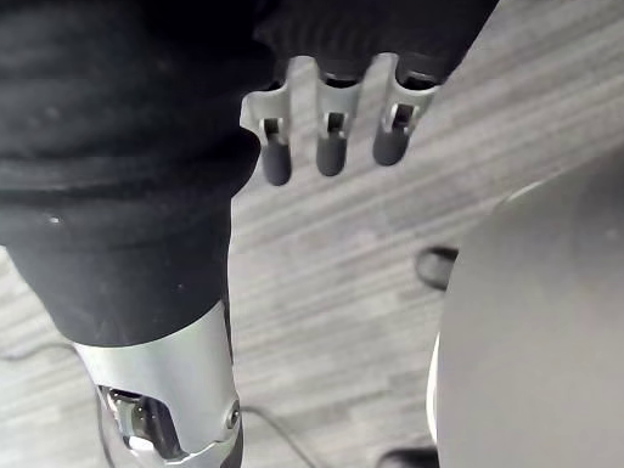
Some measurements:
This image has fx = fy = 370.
Prompt: Guess how far the spot at pixel [563, 221] is from the lens.
Response: 105 mm

Prompt: Camera distance of the spot at pixel [387, 110]?
Response: 168 mm

Prompt: How far is it from the spot at pixel [563, 221] over to the spot at pixel [578, 381]?
Response: 44 mm

Prompt: Could you estimate how far the spot at pixel [260, 251] is from the camera?
Response: 643 mm

Prompt: Say the depth of the spot at pixel [489, 130].
Response: 549 mm

Prompt: Between the spot at pixel [489, 130] and the spot at pixel [322, 339], what's the distance?
Response: 416 mm

